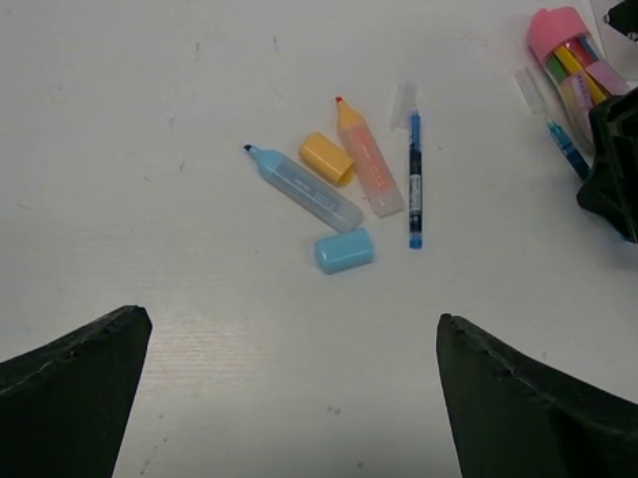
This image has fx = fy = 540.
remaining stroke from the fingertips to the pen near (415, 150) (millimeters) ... 257
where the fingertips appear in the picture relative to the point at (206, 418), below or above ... above
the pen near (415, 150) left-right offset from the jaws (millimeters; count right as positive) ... +86
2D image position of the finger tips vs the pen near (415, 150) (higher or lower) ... lower
